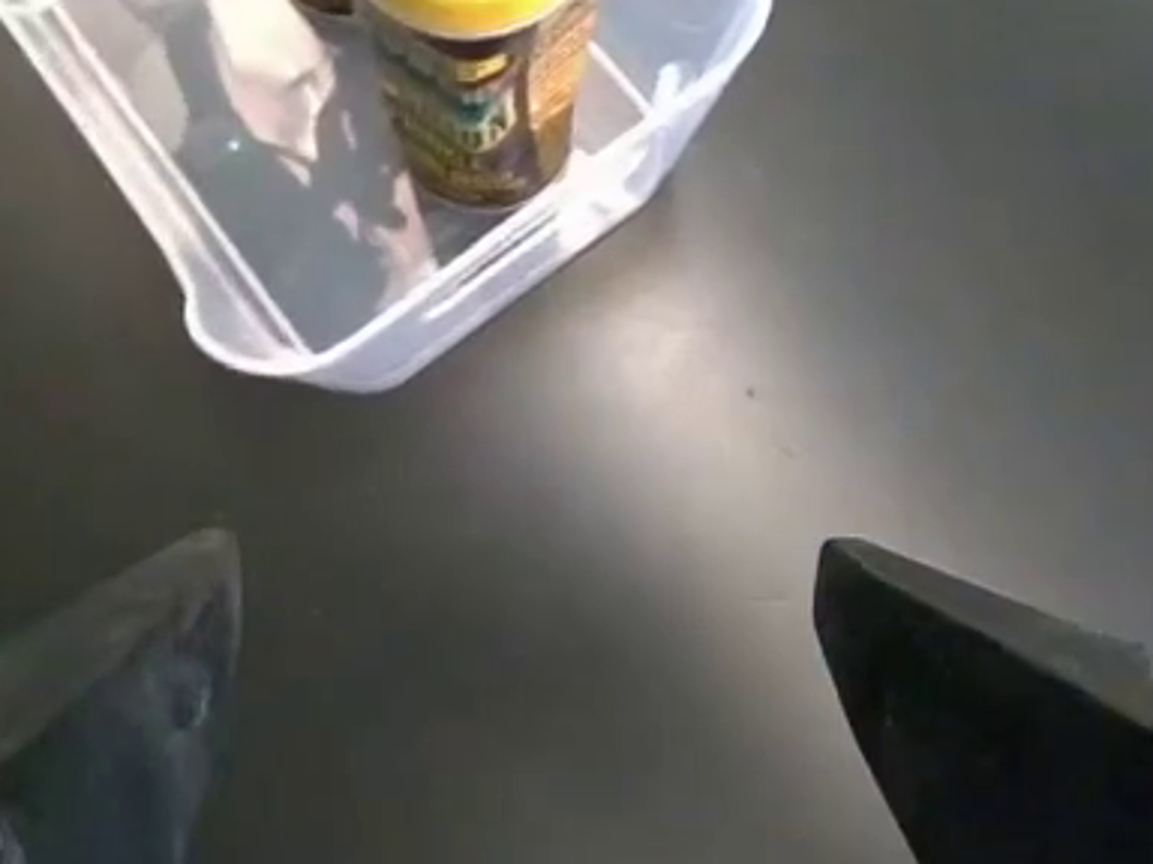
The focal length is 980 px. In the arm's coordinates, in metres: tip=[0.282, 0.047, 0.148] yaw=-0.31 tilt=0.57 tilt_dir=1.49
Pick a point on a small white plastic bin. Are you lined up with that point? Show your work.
Small white plastic bin: pixel (346, 277)
Where the gripper would land: (565, 588)
Offset right in the picture ≈ -0.060 m
Offset up in the picture ≈ 0.086 m
Picture right, in the arm's axes = (cos(yaw), sin(yaw)) = (cos(-0.31), sin(-0.31)) = (0.952, -0.305)
Picture up, in the arm's axes = (-sin(yaw), cos(yaw)) = (0.305, 0.952)
Move = offset right × picture right + offset up × picture up = -0.060 × (0.952, -0.305) + 0.086 × (0.305, 0.952) = (-0.031, 0.100) m
Goal = tip + move = (0.282, 0.047) + (-0.031, 0.100) = (0.251, 0.147) m
Distance to move = √((-0.031)² + 0.100²) = 0.105 m
Lined up (within 0.02 m)? 0.105 ≥ 0.02, so no
